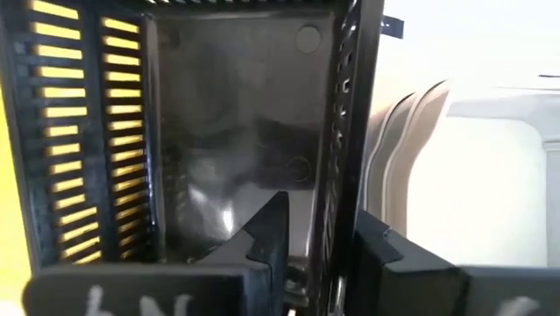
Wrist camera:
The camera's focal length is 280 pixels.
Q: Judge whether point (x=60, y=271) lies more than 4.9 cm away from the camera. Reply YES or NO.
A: NO.
